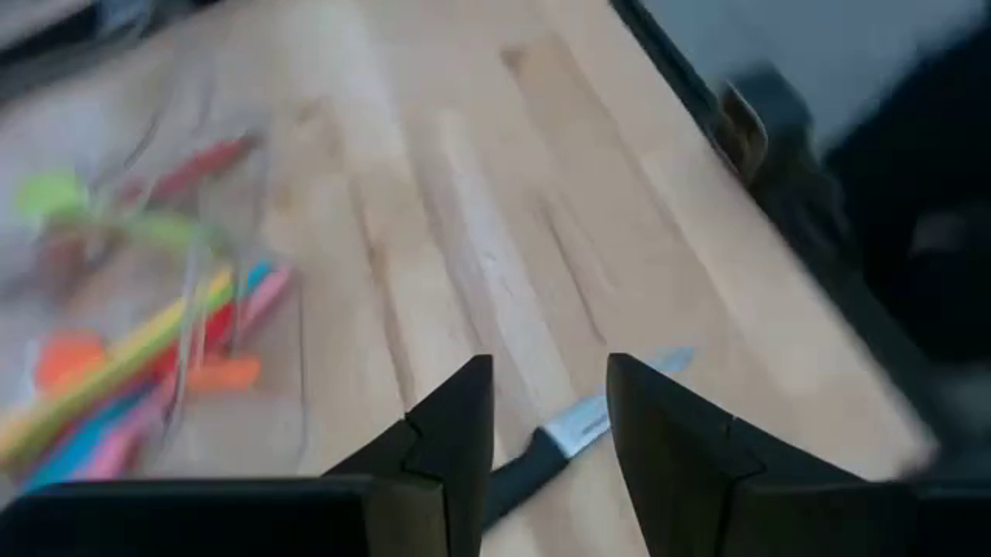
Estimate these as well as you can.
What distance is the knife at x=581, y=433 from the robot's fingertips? Looks like 15.7 centimeters.
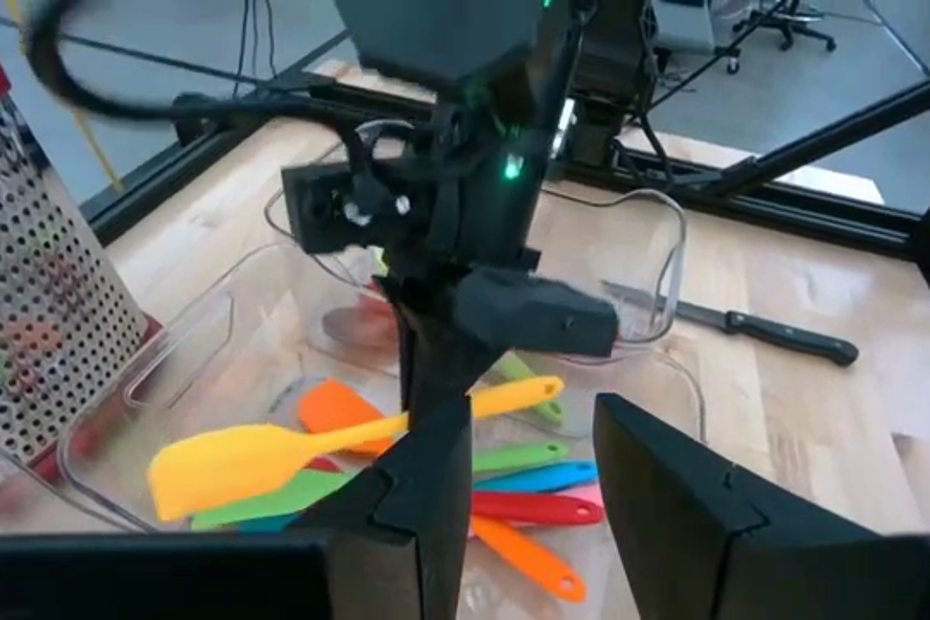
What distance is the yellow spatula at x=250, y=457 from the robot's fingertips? Looks like 17.3 centimeters.
